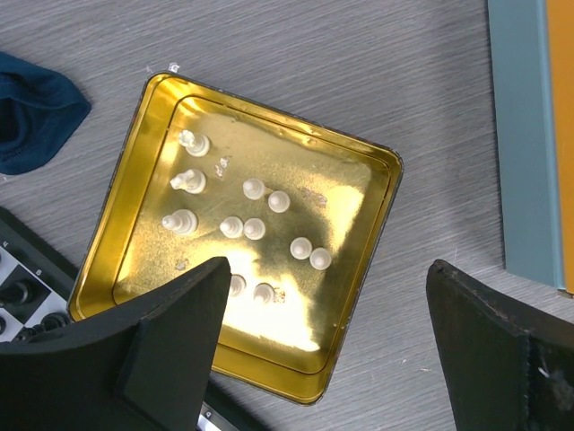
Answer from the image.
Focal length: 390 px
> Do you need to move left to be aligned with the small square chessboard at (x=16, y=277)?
yes
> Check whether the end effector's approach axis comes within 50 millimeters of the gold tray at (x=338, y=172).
no
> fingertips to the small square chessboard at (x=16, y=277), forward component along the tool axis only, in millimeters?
Close to 64 millimeters.
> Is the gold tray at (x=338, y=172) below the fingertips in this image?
No.
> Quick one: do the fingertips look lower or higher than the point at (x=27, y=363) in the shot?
The fingertips are higher in the shot.
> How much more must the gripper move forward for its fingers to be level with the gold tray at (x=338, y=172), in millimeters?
130 millimeters ahead.
